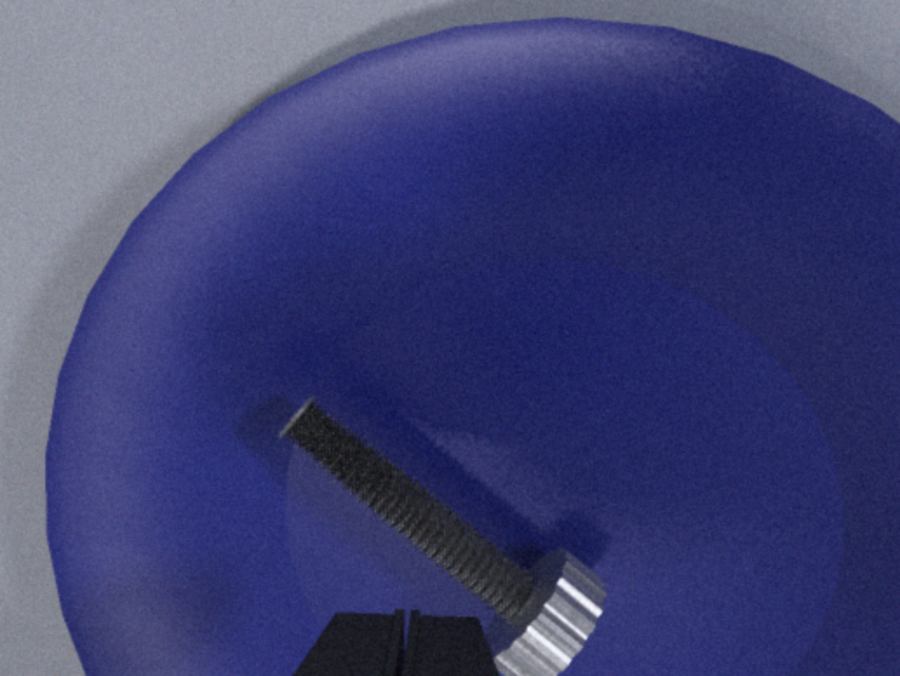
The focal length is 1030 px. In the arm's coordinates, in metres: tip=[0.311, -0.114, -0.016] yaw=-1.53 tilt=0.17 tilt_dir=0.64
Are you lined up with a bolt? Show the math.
Bolt: at (524, 601)
Going straight down, the gripper lands at: (462, 477)
Error right in the image ≈ 0.011 m
Error up in the image ≈ -0.012 m
Image right, in the arm's axes = (cos(yaw), sin(yaw)) = (cos(-1.53), sin(-1.53)) = (0.041, -0.999)
Image up, in the arm's axes = (-sin(yaw), cos(yaw)) = (0.999, 0.041)
Move = error right × image right + error up × image up = 0.011 × (0.041, -0.999) + (-0.012) × (0.999, 0.041) = (-0.012, -0.011) m
Target = tip + move = (0.311, -0.114) + (-0.012, -0.011) = (0.299, -0.125) m
Distance to move = √((-0.012)² + (-0.011)²) = 0.016 m
Lined up (within 0.02 m)? 0.016 < 0.02, so yes
